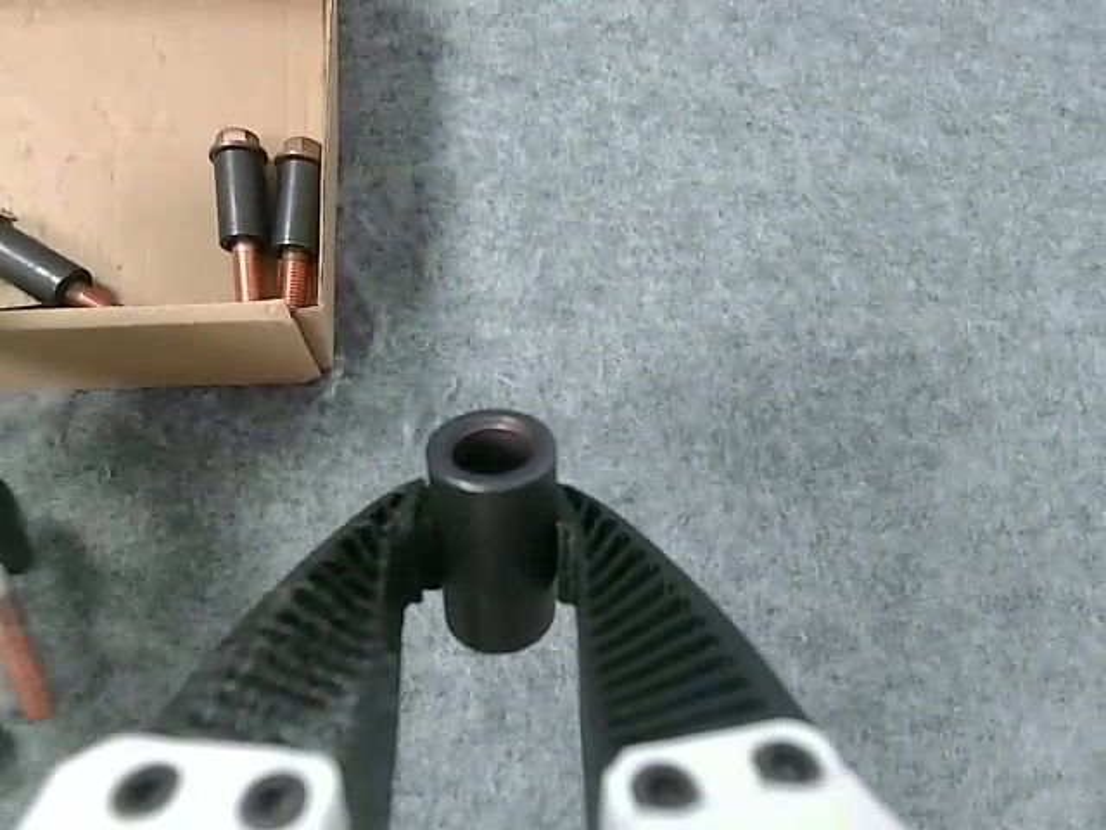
the black sleeve at (x=496, y=580) end-to-end length:
42 mm.
breadth of the black sleeve at (x=496, y=580):
18 mm.
